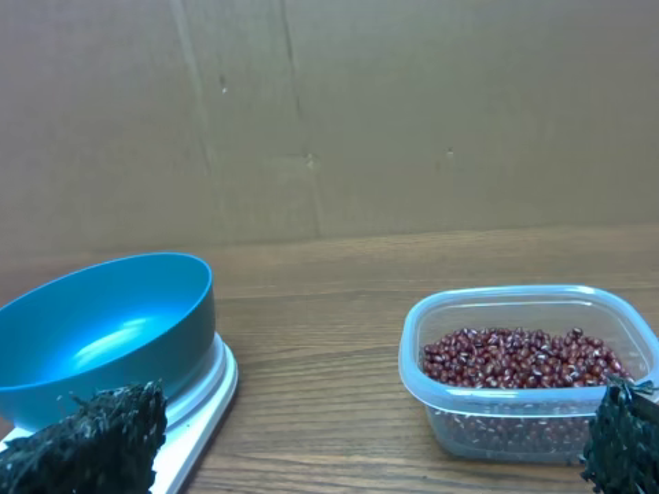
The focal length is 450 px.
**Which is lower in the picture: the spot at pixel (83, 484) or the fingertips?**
The spot at pixel (83, 484).

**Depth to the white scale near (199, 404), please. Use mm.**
~331 mm.

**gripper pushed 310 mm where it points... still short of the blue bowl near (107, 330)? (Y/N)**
N.

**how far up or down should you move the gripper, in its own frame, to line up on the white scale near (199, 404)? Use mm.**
175 mm down.

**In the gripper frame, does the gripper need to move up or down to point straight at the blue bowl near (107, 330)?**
Down.

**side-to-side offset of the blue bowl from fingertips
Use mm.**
244 mm to the left.

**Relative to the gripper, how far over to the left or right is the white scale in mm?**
138 mm to the left.

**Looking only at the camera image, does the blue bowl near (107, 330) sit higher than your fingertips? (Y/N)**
Y.

